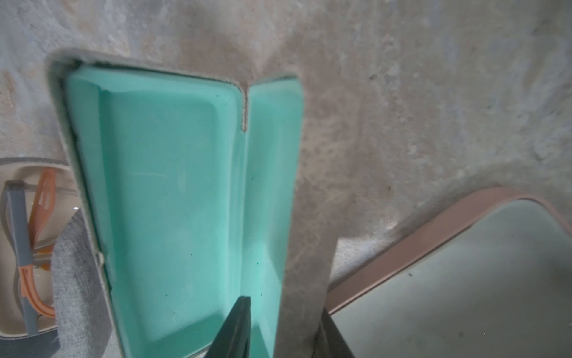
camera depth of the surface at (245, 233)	119 millimeters
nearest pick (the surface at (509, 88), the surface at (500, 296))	the surface at (509, 88)
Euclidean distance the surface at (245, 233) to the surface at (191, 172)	45 millimeters
